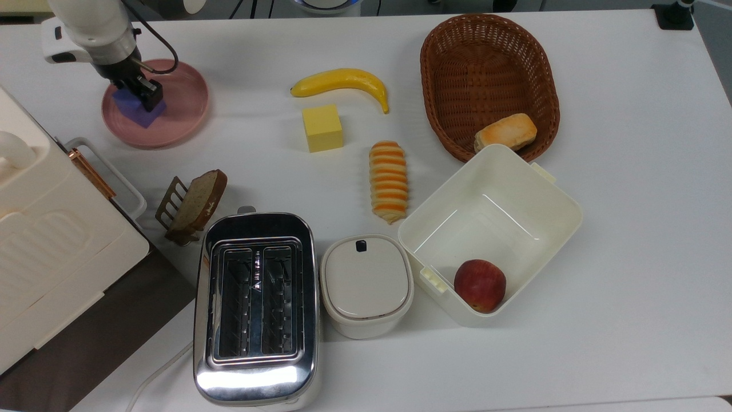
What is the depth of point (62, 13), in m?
0.660
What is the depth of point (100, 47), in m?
0.729
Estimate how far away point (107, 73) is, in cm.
80.2
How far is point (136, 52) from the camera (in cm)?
81.0
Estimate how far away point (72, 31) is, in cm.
70.3
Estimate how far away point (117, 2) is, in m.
0.698
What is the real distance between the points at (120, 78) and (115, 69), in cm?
2.4
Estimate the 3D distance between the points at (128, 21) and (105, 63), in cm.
7.4
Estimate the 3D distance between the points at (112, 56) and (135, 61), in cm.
6.0
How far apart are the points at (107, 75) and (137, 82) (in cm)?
4.8
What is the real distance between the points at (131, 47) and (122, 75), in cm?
6.0
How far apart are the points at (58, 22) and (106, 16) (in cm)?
11.5
